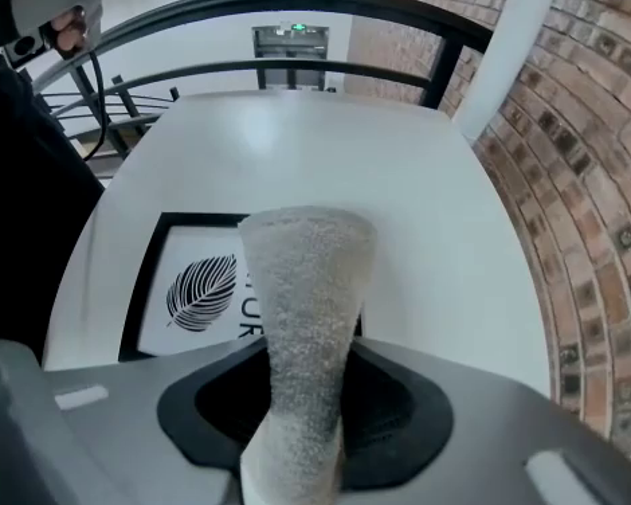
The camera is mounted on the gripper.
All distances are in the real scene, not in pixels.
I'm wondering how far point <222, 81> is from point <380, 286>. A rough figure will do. 4887 mm
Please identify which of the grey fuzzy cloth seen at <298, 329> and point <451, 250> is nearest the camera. the grey fuzzy cloth seen at <298, 329>
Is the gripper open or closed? It is closed on the item it's holding.
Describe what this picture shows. A gripper holds a pale, fuzzy cloth above a white table with a black-framed leaf print on it, beside a brick wall.
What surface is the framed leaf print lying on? A white tabletop
